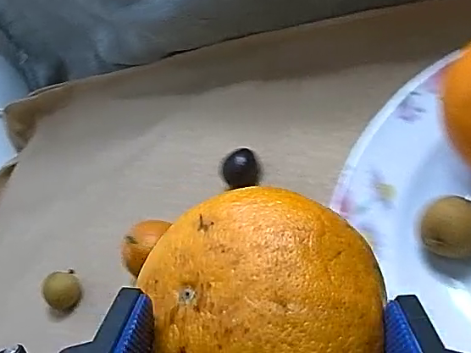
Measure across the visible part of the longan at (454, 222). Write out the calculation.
True size ≈ 2.6 cm
Opposite edges: (454, 195), (454, 261)
Apparent size = 261 - 195 = 66 px
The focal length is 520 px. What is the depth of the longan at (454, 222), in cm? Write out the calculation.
Distance from the camera = focal length · true size / apparent size = 520 · 2.6 / 66 = 20.5 cm
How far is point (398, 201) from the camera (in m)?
0.220
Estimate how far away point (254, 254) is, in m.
0.117
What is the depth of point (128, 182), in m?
0.375
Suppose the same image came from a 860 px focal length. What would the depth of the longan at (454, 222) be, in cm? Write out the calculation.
Distance from the camera = focal length · true size / apparent size = 860 · 2.6 / 66 = 33.9 cm
